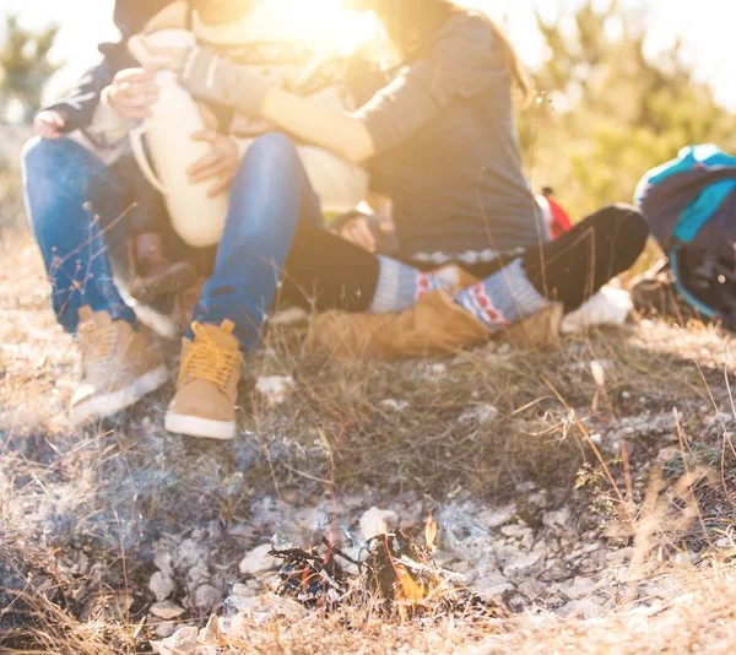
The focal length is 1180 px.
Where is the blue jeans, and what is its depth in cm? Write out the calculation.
Pixel: (101, 232)
Endpoints: (30, 222), (319, 225)
Size in pixels = sqrt((319 - 30)**2 + (225 - 222)**2) = 289 px
Real size ~ 47.1 cm
Distance = focal length * real size / size in pixels = 1180 * 47.1 / 289 = 192.3 cm
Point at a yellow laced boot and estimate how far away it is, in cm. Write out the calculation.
Pixel: (207, 384)
Endpoints: (199, 436), (216, 325)
Size in pixels = sqrt((216 - 199)**2 + (436 - 325)**2) = 112 px
Real size ~ 17.1 cm
Distance = focal length * real size / size in pixels = 1180 * 17.1 / 112 = 180.2 cm
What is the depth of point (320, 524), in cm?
168.1
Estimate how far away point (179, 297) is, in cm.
207.2
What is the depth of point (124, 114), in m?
1.901
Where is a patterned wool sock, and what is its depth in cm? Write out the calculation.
Pixel: (503, 298)
Endpoints: (460, 306), (537, 291)
Size in pixels = sqrt((537 - 460)**2 + (306 - 291)**2) = 78 px
Real size ~ 13.4 cm
Distance = focal length * real size / size in pixels = 1180 * 13.4 / 78 = 202.7 cm
